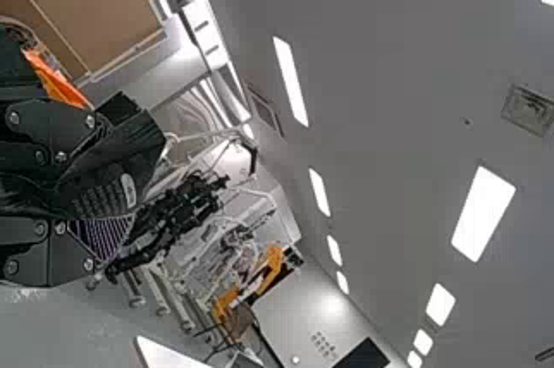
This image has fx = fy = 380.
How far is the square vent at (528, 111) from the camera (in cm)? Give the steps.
Actual size ≈ 20.6 cm
Edge pixels: (521, 126), (538, 93)
Size in pixels = √((538 − 521)² + (126 − 93)²) = 37 px
Depth = focal length × actual size ÷ size in pixels = 380 × 20.6 ÷ 37 = 211.6 cm
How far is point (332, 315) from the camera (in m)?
7.98
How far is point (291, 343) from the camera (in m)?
7.85
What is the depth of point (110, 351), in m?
2.47
